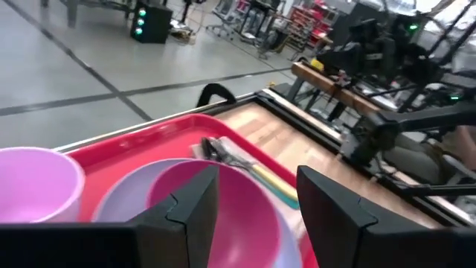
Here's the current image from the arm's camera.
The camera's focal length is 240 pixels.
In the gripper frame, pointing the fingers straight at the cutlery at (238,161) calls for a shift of 14 mm left and 152 mm down.
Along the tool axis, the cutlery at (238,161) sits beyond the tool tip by 333 mm.
